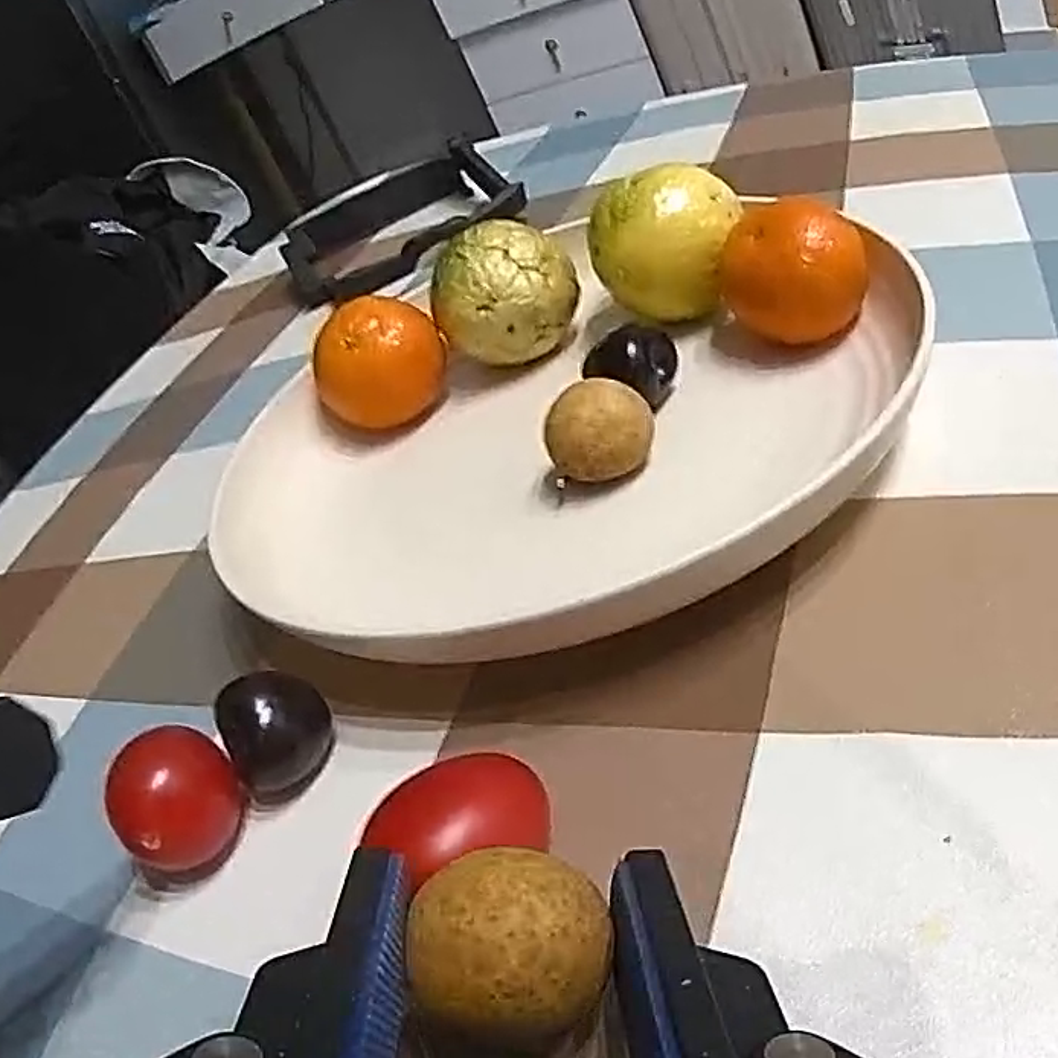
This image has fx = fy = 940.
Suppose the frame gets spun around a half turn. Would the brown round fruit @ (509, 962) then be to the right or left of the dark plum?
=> Left
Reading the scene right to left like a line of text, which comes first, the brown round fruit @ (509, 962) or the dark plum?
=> The brown round fruit
